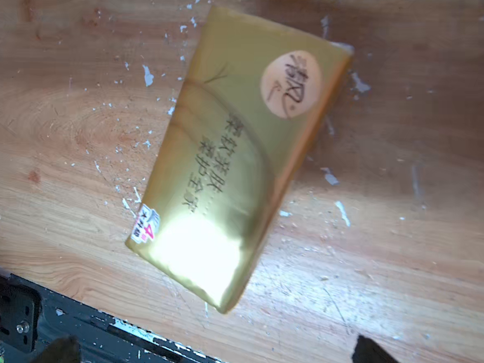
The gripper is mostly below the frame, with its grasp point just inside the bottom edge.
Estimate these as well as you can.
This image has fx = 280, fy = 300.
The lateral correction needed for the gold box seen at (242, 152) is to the right.
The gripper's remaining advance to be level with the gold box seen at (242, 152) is 3.6 inches.
